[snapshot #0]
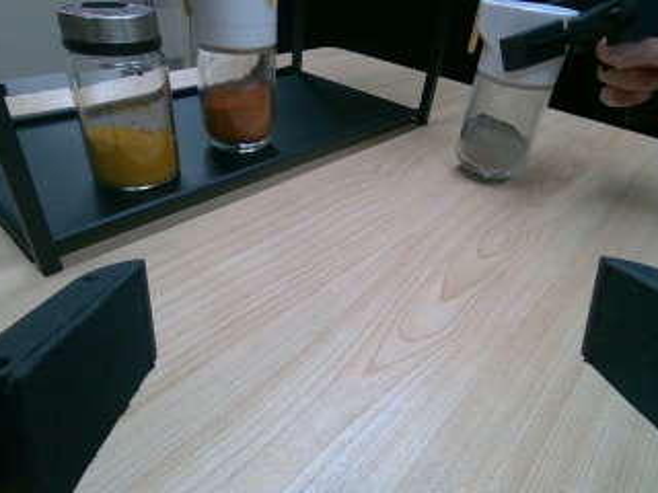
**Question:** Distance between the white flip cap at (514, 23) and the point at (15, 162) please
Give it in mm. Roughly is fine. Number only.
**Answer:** 349

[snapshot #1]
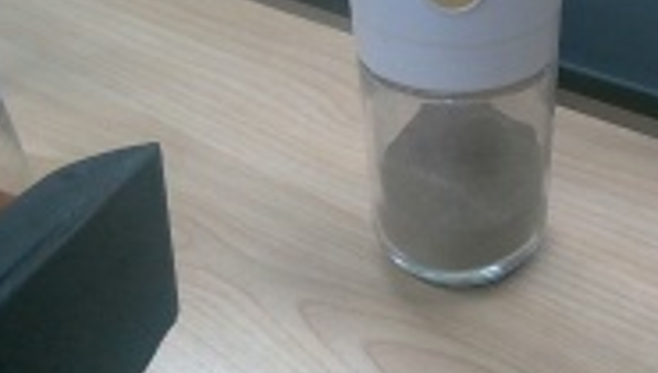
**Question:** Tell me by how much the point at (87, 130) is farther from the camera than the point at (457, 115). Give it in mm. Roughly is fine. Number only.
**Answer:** 155

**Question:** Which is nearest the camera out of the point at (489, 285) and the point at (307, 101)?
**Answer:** point at (489, 285)

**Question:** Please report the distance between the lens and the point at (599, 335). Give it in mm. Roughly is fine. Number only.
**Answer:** 253

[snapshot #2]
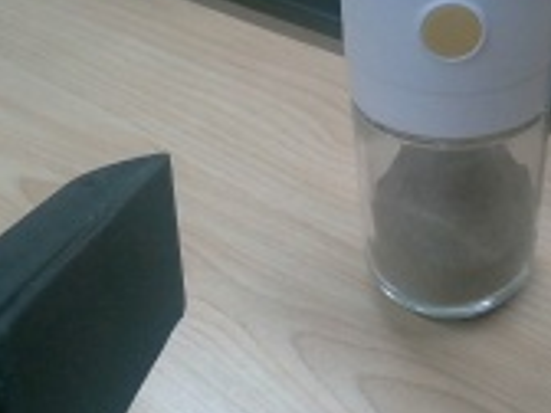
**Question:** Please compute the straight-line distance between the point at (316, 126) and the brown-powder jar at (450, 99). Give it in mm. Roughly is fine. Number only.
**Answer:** 176

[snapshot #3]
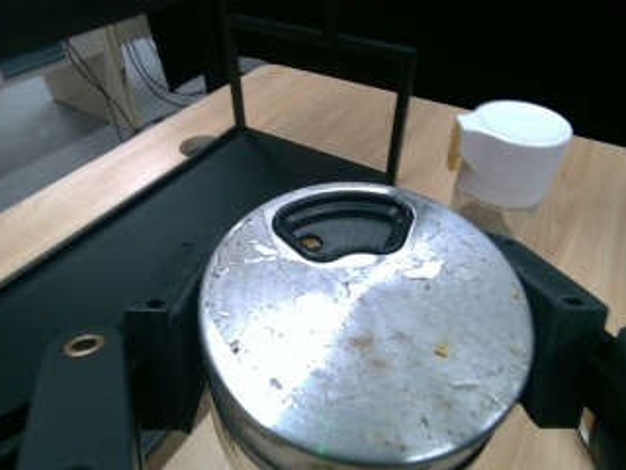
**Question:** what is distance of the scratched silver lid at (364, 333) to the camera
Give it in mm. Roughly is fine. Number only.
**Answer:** 70

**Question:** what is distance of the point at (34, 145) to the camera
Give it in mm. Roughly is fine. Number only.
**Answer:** 1806

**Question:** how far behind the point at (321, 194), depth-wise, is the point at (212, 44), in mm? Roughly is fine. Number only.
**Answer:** 1186

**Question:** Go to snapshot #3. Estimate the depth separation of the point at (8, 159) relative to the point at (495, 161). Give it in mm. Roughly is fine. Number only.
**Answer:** 1420

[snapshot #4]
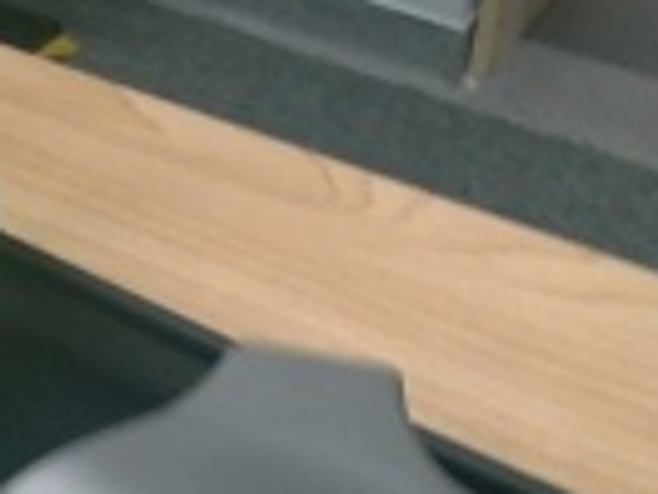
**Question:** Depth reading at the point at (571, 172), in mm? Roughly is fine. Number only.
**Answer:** 1597

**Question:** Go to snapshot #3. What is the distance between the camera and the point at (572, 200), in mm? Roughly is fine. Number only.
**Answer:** 465

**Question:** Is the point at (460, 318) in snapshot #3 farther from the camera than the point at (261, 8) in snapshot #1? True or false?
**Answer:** False.

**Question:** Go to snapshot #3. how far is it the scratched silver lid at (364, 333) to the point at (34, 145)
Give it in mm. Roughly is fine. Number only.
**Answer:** 2164

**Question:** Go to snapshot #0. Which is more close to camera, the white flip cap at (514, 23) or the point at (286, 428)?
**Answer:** point at (286, 428)

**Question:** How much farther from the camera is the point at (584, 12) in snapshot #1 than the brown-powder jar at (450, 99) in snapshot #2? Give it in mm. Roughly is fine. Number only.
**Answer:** 228

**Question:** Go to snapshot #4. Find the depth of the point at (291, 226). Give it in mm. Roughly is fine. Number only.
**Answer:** 401

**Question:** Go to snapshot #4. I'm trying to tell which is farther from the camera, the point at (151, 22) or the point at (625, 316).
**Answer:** point at (151, 22)

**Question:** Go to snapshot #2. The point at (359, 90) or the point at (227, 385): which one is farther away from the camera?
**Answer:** point at (227, 385)

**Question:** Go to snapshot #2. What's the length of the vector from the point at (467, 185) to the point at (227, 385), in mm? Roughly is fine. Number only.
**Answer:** 107

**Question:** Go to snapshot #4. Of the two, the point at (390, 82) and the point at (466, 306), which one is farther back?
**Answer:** point at (390, 82)

